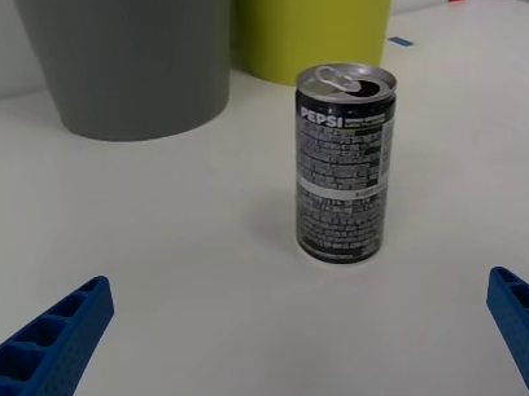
Prompt: How much is the width of the can?
Response: 4.8 centimeters.

Prompt: depth of the can
Response: 24.6 centimeters.

Prompt: What would the can measure tip to tip?
Response: 11.1 centimeters.

